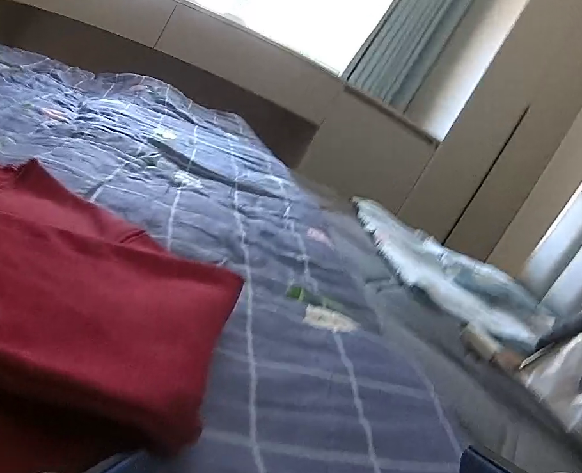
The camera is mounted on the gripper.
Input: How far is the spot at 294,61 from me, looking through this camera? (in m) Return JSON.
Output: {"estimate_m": 1.667}
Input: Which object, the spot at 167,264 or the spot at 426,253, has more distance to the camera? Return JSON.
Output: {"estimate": "spot at 426,253"}
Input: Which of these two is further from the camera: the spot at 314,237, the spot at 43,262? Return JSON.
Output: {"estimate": "spot at 314,237"}
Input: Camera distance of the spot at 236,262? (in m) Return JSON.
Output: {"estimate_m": 0.387}
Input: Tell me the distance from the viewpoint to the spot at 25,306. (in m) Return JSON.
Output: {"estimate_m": 0.178}
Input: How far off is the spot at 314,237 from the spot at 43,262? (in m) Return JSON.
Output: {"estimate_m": 0.364}
